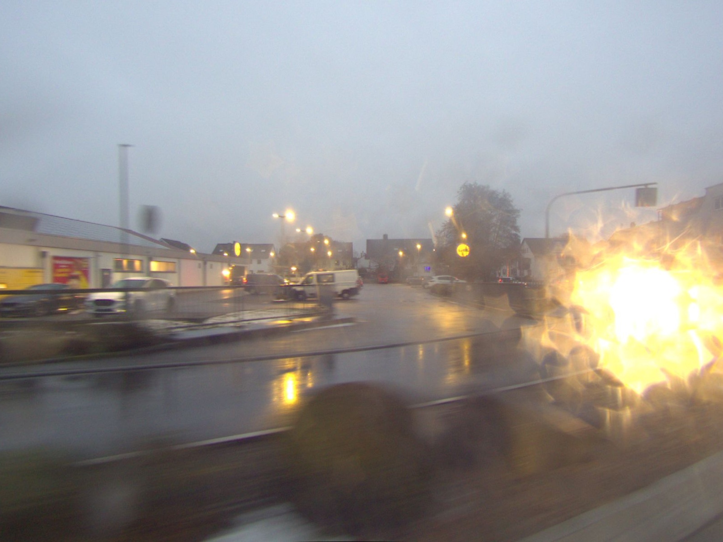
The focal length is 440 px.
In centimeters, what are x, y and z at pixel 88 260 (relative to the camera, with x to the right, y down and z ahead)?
(-1823, -66, 2937)

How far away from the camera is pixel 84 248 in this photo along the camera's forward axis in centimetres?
2911

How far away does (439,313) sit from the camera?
16727mm

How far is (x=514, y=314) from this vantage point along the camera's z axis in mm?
16703

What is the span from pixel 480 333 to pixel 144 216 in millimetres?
8970

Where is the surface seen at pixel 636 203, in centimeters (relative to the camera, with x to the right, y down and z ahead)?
(1345, -319, 2200)

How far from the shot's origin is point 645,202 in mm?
21833

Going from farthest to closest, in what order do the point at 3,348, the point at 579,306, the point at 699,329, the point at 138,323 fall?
the point at 579,306, the point at 138,323, the point at 3,348, the point at 699,329

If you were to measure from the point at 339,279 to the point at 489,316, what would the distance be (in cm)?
1882

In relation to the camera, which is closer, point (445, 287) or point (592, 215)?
point (592, 215)

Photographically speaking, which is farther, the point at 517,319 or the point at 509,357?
the point at 517,319

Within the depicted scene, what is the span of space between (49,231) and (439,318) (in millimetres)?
23572

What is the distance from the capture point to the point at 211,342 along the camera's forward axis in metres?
9.53

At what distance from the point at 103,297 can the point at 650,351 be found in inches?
689

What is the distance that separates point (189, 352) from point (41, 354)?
2467 mm

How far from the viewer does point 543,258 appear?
23.7 meters

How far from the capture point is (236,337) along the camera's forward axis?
10.2 m

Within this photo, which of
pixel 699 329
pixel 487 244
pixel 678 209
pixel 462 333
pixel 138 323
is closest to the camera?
pixel 699 329

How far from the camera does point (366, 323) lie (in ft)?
44.7

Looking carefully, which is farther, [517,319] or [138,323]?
[517,319]

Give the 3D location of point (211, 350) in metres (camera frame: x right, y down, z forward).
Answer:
(-2.91, 1.48, 8.56)

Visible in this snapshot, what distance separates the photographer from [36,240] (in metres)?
24.6

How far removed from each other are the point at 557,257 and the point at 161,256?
107ft
